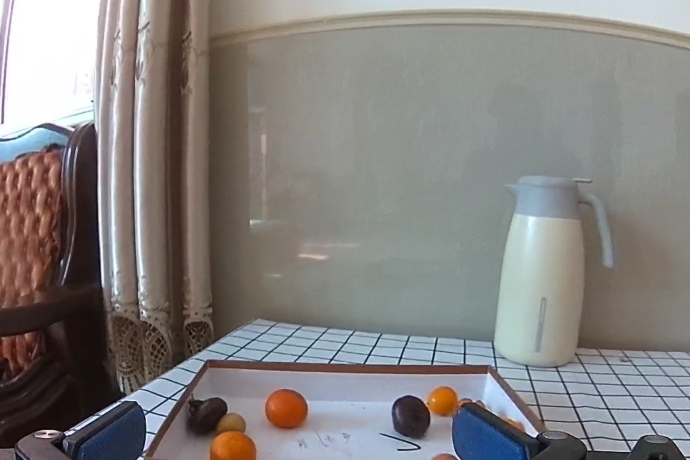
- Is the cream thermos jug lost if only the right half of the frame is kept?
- No.
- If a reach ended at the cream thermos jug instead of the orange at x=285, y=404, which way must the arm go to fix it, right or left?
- Left.
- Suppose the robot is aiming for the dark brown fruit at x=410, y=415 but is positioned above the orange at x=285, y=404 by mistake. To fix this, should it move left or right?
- Right.
